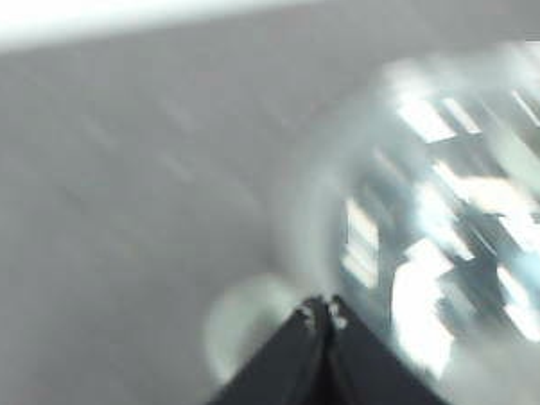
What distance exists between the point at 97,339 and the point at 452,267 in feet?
0.693

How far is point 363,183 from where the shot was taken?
0.377 metres

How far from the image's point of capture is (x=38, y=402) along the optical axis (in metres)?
0.445

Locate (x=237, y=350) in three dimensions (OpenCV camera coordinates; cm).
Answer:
(-1.2, 5.5, 30.7)

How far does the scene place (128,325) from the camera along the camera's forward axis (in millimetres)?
485

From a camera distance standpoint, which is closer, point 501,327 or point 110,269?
point 501,327

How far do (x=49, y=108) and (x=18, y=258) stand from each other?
0.647 feet

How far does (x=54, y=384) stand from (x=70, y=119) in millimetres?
289

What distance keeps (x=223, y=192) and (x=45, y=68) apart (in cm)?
27.2

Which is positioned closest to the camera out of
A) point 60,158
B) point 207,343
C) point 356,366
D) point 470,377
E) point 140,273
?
point 356,366

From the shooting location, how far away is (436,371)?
1.215 ft

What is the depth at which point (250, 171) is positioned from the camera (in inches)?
23.75

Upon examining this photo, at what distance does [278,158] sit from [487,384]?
284 millimetres

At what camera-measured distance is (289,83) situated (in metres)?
0.703

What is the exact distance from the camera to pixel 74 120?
682mm

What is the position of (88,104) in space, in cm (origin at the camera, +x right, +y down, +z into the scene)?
(-15.3, -8.3, 69.9)

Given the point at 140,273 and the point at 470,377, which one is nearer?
the point at 470,377

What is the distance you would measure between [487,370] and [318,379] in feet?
0.946

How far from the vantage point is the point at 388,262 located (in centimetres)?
37.7

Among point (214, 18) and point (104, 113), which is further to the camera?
point (214, 18)

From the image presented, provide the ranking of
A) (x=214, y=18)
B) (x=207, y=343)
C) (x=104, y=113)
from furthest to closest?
(x=214, y=18), (x=104, y=113), (x=207, y=343)

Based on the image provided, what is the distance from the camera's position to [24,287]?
52.0 centimetres

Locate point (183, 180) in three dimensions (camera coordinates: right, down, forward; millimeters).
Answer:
(-63, -17, 600)
